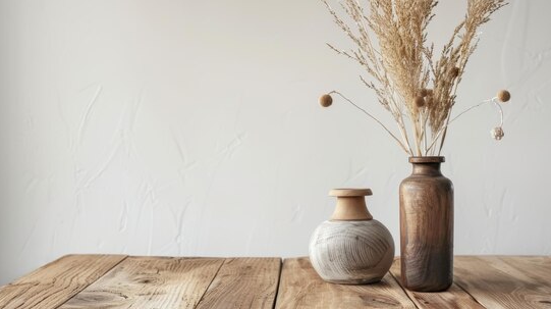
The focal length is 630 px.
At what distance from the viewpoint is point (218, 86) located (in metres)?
1.97

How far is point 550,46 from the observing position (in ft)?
6.41

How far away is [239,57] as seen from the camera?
1.98 m

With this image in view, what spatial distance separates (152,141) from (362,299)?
1150mm

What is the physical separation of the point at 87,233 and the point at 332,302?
4.04 feet

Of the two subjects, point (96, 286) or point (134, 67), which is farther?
point (134, 67)

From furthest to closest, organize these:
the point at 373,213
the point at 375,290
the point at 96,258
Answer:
the point at 373,213 > the point at 96,258 > the point at 375,290

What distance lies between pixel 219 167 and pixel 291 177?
0.75ft

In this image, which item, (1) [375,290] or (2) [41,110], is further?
(2) [41,110]

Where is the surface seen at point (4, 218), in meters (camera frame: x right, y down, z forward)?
(-0.85, 0.20, 1.98)

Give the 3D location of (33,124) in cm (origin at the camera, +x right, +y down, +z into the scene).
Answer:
(-76, -9, 198)

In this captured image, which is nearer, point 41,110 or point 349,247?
point 349,247

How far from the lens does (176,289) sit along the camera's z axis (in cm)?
108

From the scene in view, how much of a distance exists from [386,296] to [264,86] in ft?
3.53

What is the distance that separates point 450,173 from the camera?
1.95 m

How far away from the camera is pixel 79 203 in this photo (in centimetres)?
199

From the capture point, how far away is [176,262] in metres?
1.36

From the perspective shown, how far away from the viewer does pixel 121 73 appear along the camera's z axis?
1989 millimetres

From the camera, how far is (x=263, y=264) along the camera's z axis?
133 cm

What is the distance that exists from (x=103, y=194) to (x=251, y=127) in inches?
20.1

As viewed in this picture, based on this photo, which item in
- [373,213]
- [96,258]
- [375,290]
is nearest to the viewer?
[375,290]

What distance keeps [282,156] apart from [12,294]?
106 cm

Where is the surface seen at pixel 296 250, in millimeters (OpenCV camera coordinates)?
(67, 301, 1969)
